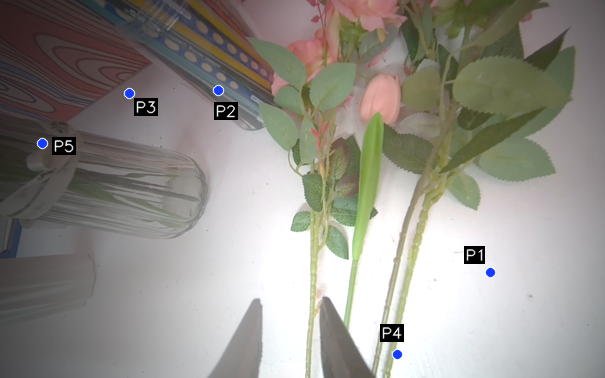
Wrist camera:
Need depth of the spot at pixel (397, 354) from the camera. 17.2 centimetres
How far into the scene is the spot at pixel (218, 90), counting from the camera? 20.0 centimetres
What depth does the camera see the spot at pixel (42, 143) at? 15.1 centimetres
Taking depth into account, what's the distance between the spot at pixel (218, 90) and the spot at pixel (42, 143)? 13.2 centimetres
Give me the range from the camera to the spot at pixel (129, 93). 40.0 centimetres
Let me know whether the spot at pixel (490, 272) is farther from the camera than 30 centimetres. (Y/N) N
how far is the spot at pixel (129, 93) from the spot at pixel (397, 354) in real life 54.2 centimetres
